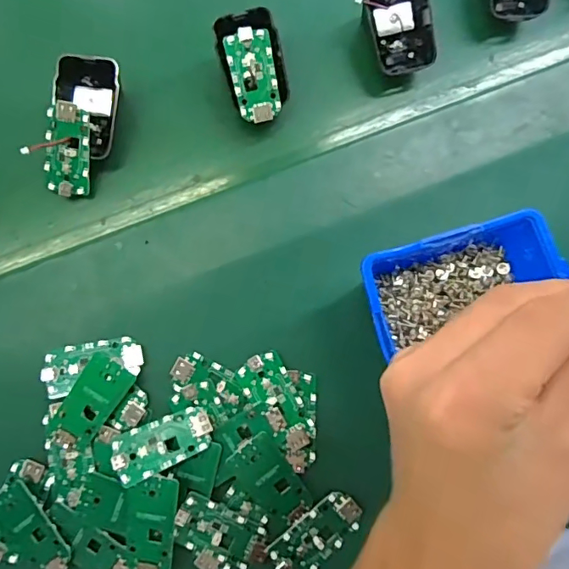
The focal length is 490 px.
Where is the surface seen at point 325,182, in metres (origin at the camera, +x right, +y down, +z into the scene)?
(0.029, -0.074, 0.355)

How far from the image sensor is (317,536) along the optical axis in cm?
32.7

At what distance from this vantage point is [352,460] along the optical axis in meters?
0.34

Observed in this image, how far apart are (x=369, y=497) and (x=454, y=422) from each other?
20.1 cm

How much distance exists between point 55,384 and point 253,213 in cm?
17.6

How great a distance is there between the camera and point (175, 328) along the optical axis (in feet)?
1.09

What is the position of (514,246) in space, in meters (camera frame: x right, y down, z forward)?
(0.146, -0.025, 0.325)

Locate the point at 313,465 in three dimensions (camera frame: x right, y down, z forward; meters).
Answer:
(0.018, 0.119, 0.332)

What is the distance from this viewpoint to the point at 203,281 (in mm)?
336

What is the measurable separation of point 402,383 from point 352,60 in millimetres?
295

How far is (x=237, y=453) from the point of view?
0.32 meters

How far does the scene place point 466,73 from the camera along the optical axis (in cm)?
38.2

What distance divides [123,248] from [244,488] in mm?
181

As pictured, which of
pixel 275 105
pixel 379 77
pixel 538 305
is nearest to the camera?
pixel 538 305

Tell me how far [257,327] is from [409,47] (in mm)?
237

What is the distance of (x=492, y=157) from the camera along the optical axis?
36.7 cm

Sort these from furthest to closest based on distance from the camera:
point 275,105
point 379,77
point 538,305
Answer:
point 379,77 > point 275,105 > point 538,305

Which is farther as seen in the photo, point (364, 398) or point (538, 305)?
point (364, 398)

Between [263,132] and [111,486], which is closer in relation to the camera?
[111,486]

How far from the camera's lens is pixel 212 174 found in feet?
1.17

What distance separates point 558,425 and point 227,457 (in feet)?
0.66

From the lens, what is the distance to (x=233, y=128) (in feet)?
1.20
